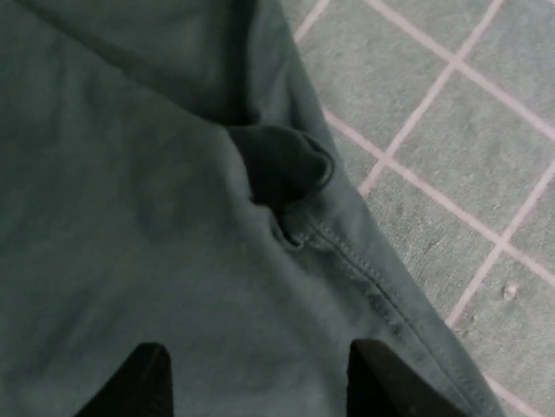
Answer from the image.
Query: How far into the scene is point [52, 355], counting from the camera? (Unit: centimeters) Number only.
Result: 18.9
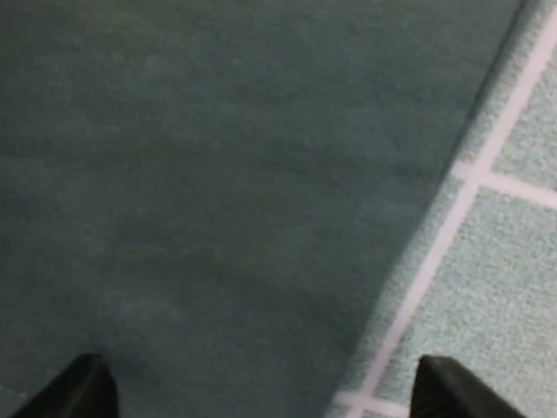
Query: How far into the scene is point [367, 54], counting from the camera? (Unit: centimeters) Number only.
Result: 10.3
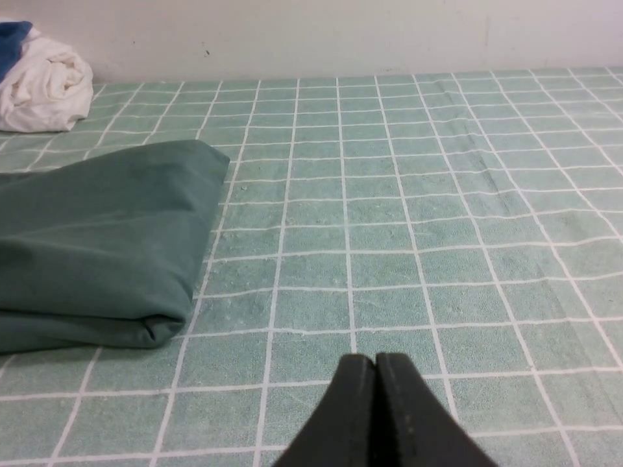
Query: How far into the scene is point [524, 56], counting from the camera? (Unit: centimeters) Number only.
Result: 73.1
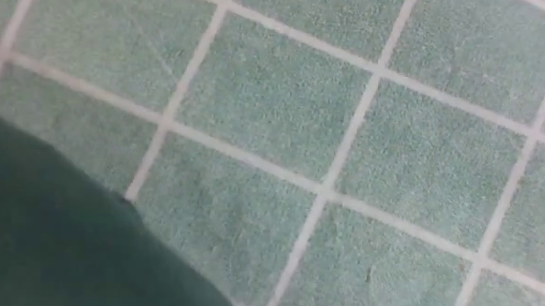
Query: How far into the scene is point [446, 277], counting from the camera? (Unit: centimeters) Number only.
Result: 22.7
